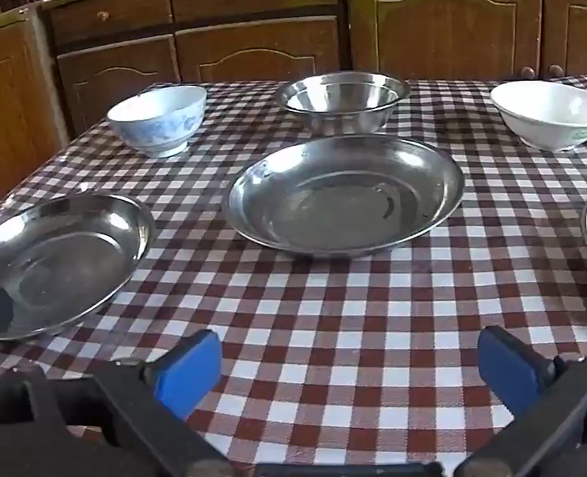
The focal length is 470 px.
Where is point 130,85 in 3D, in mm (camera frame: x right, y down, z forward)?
(-399, -360, 1052)

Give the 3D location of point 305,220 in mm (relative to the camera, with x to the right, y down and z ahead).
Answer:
(11, -16, 417)

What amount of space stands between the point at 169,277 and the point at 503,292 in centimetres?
25.8

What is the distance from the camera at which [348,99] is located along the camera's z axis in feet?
1.989

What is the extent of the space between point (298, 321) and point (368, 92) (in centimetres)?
38.4

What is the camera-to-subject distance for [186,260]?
397 millimetres

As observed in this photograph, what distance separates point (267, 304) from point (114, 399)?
26.0 centimetres

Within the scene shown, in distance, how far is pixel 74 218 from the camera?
454 mm

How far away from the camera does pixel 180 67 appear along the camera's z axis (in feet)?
3.280

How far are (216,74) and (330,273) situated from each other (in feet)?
2.509

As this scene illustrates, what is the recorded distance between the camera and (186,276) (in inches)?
14.90

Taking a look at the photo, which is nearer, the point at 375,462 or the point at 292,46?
the point at 375,462

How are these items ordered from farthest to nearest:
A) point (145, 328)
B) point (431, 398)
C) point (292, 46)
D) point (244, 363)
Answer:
point (292, 46) → point (145, 328) → point (244, 363) → point (431, 398)

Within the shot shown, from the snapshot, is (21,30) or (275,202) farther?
(21,30)

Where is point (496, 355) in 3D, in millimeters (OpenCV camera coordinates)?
(52, 31, 112)

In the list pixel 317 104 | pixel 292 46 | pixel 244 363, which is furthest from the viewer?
pixel 292 46

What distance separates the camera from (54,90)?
1.119m

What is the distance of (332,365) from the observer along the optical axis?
0.914 feet

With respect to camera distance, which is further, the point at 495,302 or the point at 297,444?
the point at 495,302

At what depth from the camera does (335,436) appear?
0.235 m

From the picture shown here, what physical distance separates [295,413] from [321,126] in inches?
14.62

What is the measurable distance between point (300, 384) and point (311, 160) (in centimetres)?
27.2

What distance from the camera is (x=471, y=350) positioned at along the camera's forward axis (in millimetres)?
268
